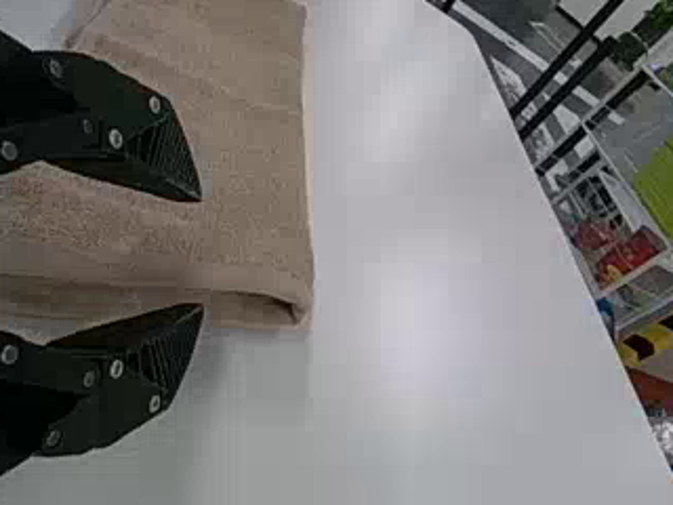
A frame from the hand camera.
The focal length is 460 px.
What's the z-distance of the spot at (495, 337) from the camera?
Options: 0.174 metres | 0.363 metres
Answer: 0.363 metres
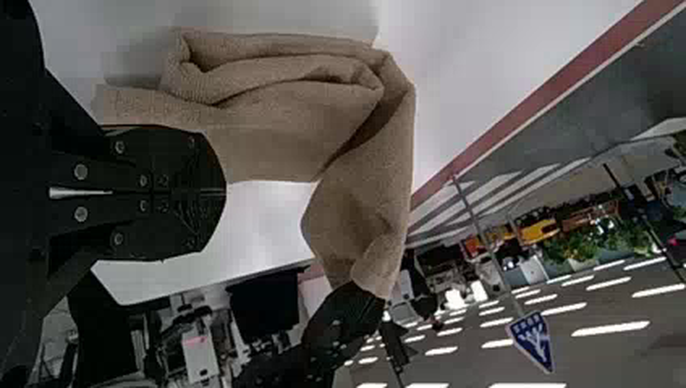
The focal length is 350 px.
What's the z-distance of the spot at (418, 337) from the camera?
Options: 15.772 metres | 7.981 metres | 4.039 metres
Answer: 7.981 metres
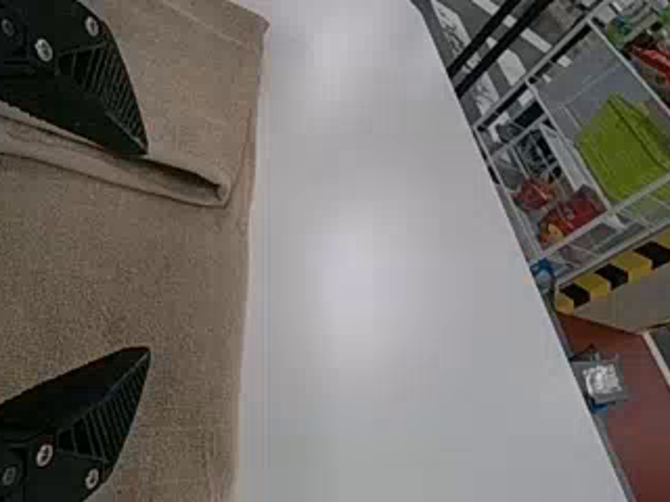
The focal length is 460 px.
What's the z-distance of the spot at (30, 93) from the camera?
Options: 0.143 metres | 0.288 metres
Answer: 0.143 metres
